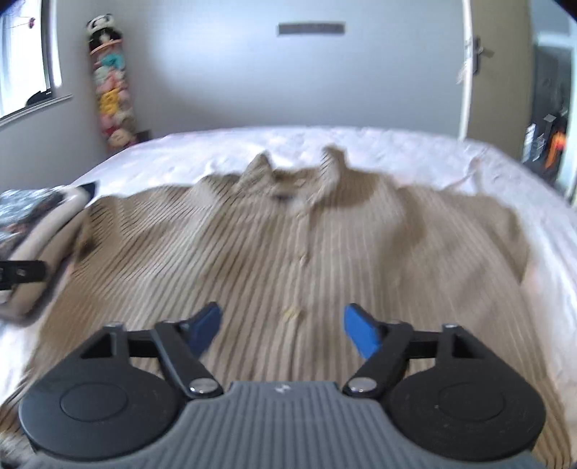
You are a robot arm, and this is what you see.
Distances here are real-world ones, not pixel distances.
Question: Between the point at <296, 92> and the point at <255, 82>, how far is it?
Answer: As the crow flies, the point at <255, 82> to the point at <296, 92> is 0.29 metres.

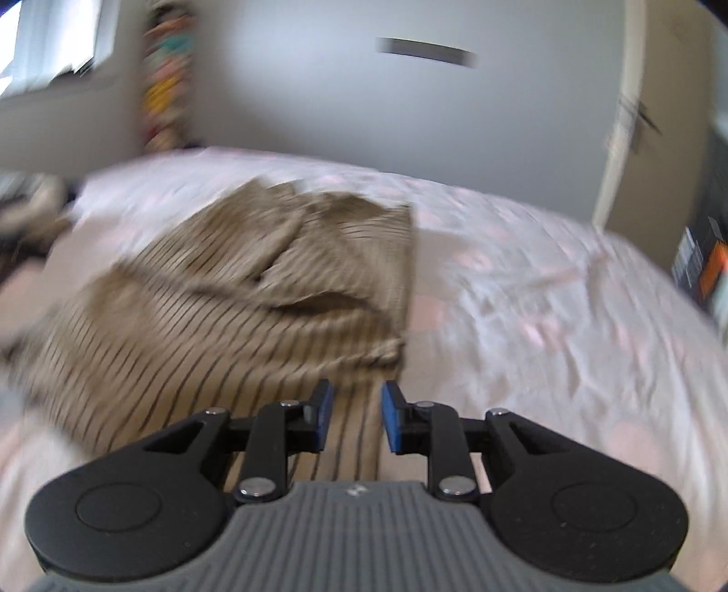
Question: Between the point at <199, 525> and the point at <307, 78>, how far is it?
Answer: As the crow flies, the point at <307, 78> to the point at <199, 525> is 1.94 metres.

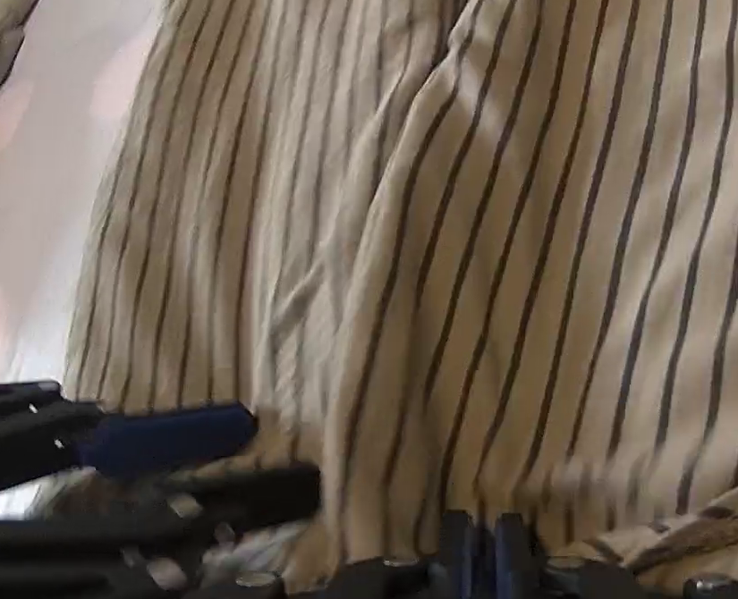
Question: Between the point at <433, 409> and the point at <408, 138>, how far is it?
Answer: As the crow flies, the point at <408, 138> to the point at <433, 409> is 0.08 metres.

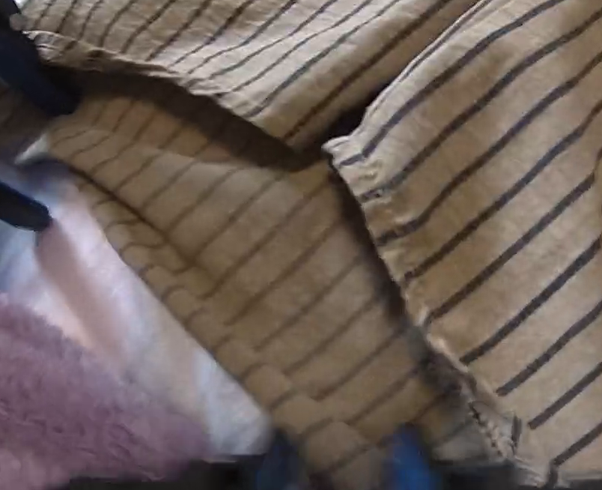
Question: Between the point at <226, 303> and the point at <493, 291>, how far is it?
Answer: As the crow flies, the point at <493, 291> to the point at <226, 303> is 0.07 metres.

